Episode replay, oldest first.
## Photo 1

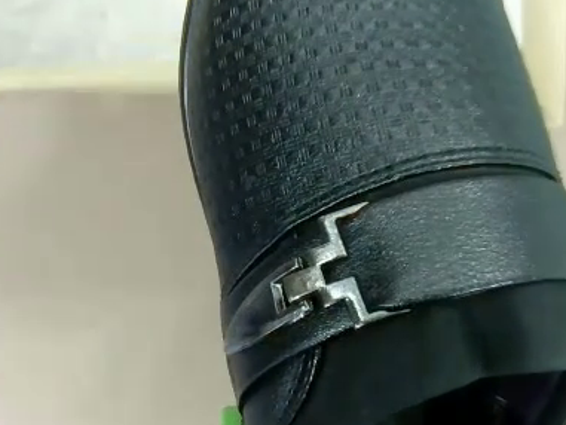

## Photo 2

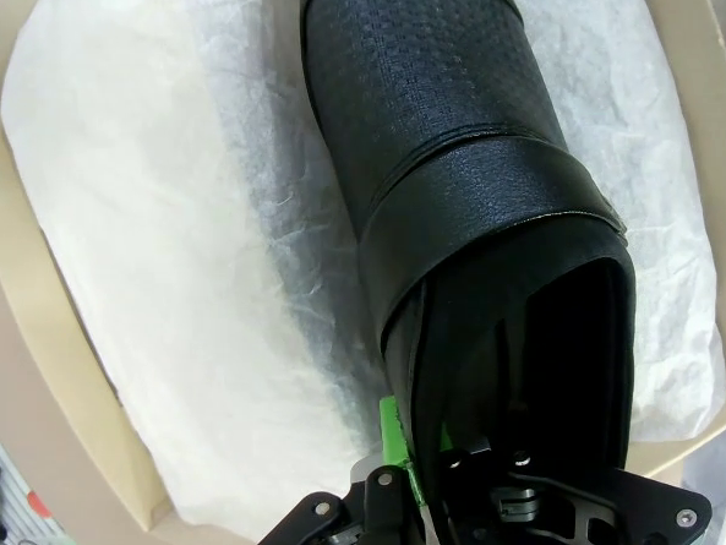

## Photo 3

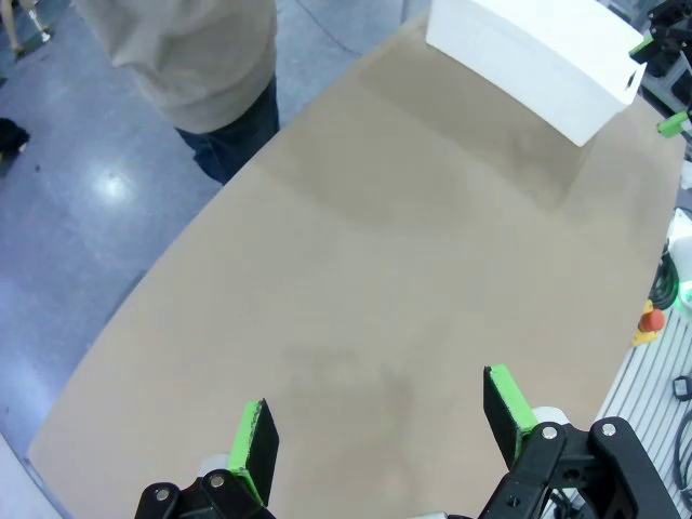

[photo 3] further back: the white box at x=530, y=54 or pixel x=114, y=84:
pixel x=114, y=84
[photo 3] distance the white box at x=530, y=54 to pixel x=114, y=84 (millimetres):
1943
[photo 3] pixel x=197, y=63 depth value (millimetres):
451
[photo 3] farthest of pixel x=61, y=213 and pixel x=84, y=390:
pixel x=61, y=213
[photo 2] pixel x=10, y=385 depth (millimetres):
295
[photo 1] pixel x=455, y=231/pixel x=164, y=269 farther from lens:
pixel x=164, y=269
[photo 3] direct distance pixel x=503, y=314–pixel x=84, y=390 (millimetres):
567
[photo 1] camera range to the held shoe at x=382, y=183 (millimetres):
93
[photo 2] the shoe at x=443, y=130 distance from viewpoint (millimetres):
97
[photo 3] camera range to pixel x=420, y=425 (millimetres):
439
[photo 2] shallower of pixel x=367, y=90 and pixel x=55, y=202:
pixel x=367, y=90
